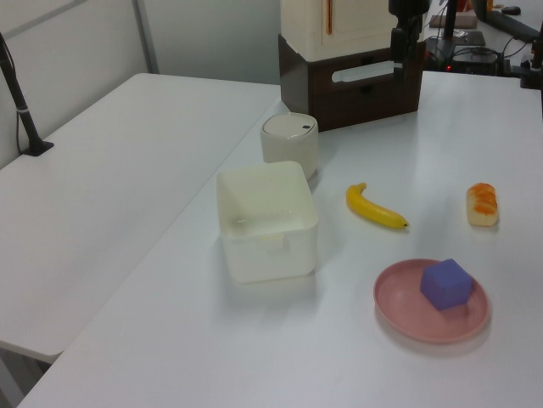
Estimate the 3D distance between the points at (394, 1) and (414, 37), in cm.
12.8
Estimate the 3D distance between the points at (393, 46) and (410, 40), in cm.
4.3
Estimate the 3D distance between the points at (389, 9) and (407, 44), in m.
0.074
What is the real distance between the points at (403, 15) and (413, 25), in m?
0.037
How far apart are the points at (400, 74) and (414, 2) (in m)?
0.134
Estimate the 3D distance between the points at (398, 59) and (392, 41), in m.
0.037
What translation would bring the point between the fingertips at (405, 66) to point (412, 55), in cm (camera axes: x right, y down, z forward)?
2.2, -2.9, 2.4
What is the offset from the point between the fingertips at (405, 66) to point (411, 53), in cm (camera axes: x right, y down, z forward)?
1.8, -3.3, 2.3
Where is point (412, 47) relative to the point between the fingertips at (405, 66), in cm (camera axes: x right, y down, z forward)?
1.9, -4.3, 1.3
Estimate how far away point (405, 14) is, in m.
0.948
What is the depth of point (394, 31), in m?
0.946
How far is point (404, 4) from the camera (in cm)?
93.9
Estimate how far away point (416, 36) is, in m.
1.040
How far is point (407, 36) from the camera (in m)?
0.979
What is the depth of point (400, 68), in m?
0.998
